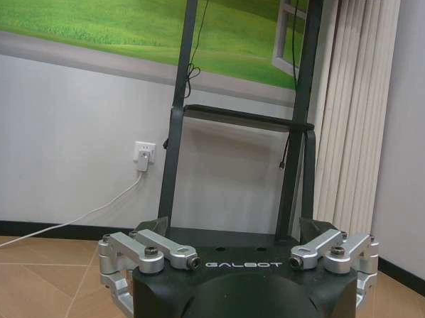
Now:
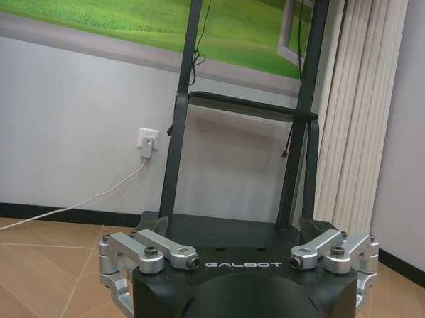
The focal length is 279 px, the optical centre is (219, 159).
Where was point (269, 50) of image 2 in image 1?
[263, 61]
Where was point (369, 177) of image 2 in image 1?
[367, 186]
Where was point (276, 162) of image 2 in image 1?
[273, 173]
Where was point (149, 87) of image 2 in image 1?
[145, 100]
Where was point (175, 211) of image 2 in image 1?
[172, 225]
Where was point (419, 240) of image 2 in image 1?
[420, 249]
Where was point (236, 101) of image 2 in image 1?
[231, 114]
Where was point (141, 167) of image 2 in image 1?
[138, 180]
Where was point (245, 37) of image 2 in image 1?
[239, 49]
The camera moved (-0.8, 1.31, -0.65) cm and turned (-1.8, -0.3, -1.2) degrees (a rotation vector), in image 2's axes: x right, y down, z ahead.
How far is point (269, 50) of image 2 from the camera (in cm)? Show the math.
Same point in image 1: (263, 61)
Lens distortion: small
With the camera's turn undone = (263, 61) rotated by (1.8, 0.3, 1.2) degrees = (267, 52)
Parallax in x = 267 - 269 = -2 px, too small to triangulate
Depth ≈ 126.5 cm
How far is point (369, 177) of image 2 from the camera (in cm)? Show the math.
Same point in image 1: (367, 186)
Lens distortion: small
With the camera's turn undone = (367, 186) rotated by (1.8, 0.3, 1.2) degrees = (368, 180)
Parallax in y = 180 - 177 = 3 px, too small to triangulate
Depth ≈ 128.9 cm
